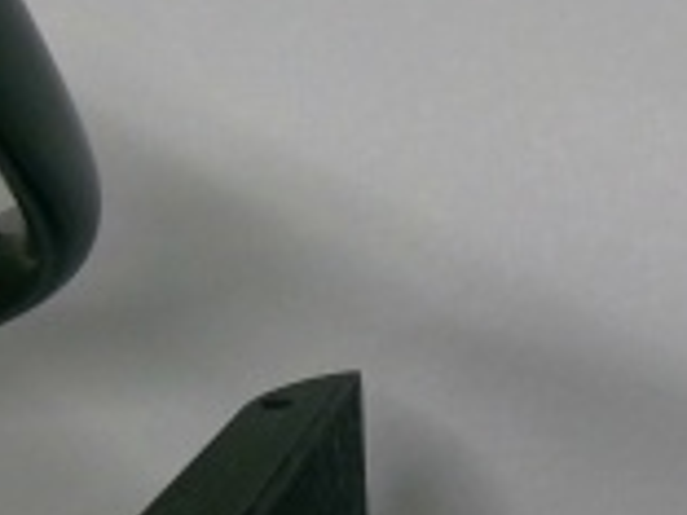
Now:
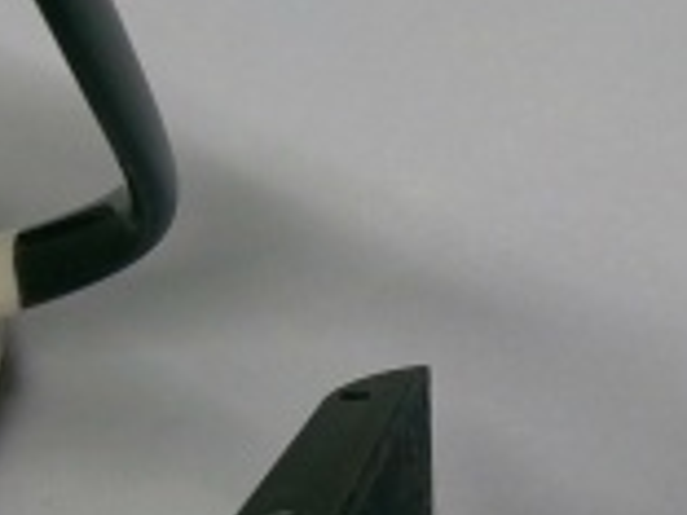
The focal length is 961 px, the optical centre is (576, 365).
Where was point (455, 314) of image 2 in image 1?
[477, 372]
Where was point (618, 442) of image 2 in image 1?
out of view
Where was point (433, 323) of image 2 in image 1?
[448, 384]
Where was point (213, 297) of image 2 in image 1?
[165, 342]
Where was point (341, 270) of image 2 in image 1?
[331, 310]
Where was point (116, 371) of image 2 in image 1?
[33, 439]
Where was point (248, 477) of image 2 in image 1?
out of view
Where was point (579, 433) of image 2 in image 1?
out of view
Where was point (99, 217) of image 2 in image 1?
out of view
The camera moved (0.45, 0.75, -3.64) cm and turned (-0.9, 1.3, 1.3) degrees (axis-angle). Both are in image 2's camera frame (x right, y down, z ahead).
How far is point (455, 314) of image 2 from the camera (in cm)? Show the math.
Match in image 1: (477, 372)
Lens distortion: small
With the camera's turn undone = (477, 372) rotated by (0.9, -1.3, -1.3) degrees = (455, 359)
Disparity in y = 359 - 314 = 45 px
Pixels from centre = 359 - 365 = -6 px
Depth = (focal length · move down - pixels from centre · move ahead) / disparity = (961 · 0.75 - (-6) · (-3.64)) / 45 = (720.75 - 21.84) / 45 = 698.91 / 45 = 15.5 cm
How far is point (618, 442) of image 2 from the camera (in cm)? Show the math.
Match in image 1: out of view, so can't triangulate
Depth ≈ 14.1 cm
